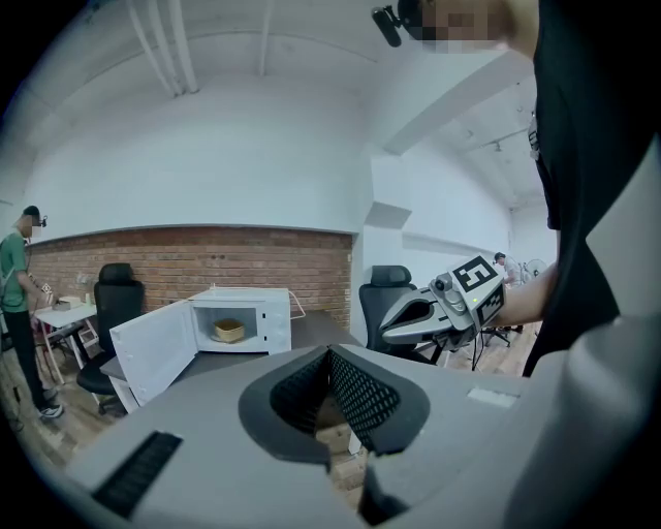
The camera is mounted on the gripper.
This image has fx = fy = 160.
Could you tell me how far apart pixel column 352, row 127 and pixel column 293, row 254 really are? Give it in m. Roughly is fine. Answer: 1.4 m
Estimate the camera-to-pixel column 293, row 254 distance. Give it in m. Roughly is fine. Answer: 1.2 m
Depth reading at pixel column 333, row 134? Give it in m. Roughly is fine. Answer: 1.2 m
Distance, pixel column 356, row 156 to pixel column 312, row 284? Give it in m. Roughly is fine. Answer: 1.2 m
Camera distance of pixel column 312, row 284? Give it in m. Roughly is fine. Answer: 1.3 m
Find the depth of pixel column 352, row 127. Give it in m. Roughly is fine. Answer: 1.3 m
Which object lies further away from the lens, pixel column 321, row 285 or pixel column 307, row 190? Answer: Pixel column 321, row 285
